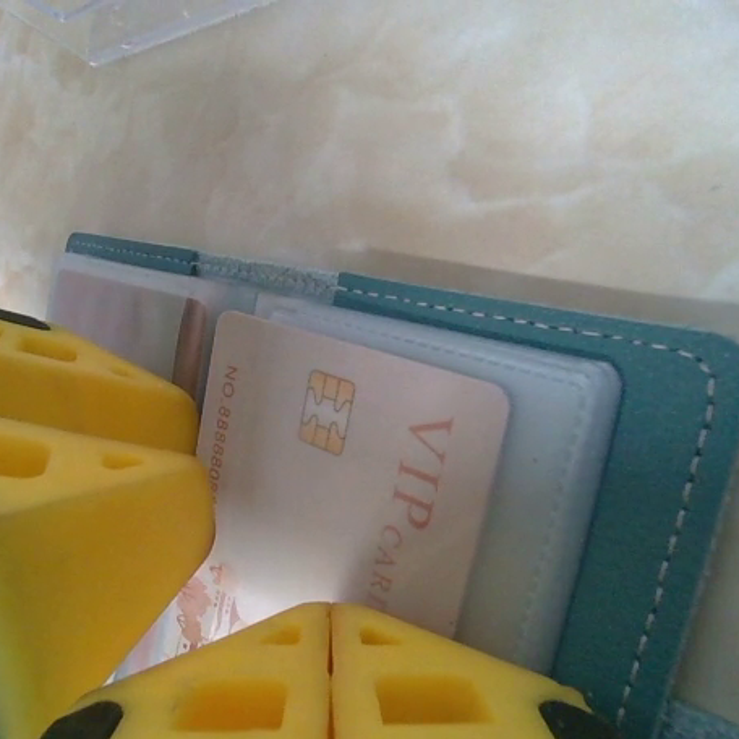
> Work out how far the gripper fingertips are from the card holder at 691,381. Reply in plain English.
The gap from the gripper tips to the card holder at 691,381 is around 59 millimeters.
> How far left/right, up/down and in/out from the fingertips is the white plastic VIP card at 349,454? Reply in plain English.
To bring the fingertips to the white plastic VIP card at 349,454, the gripper must move 2 millimeters right, 24 millimeters up and 12 millimeters forward.
